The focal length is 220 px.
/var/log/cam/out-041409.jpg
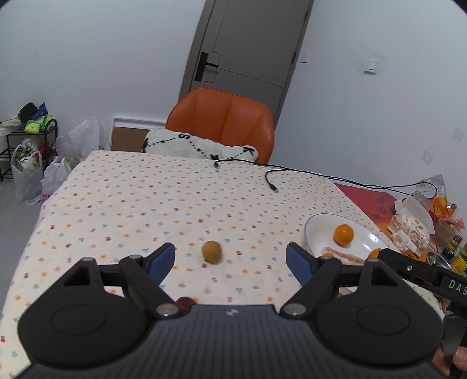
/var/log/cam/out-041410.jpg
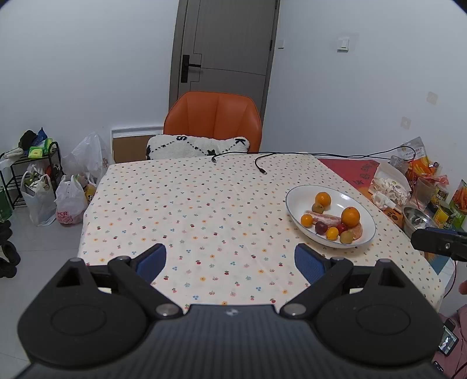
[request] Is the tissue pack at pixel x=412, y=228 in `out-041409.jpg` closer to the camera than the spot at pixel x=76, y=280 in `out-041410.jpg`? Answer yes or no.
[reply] no
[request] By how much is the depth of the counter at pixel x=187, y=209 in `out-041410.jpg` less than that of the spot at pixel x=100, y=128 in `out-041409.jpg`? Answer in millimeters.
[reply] 857 mm
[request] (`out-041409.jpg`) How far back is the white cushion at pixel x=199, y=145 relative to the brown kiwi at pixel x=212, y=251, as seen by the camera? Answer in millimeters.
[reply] 587 mm
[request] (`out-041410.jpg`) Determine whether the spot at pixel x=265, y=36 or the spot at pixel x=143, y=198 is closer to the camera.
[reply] the spot at pixel x=143, y=198
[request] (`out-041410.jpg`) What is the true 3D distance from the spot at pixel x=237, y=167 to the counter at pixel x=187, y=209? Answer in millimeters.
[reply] 244 mm
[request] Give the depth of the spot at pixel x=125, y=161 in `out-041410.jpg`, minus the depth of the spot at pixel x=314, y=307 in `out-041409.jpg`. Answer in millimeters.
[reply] 1536 mm
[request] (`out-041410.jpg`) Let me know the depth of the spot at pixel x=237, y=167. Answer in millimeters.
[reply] 617 mm
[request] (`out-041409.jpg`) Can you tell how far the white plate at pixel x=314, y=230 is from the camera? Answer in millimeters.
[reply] 339 mm
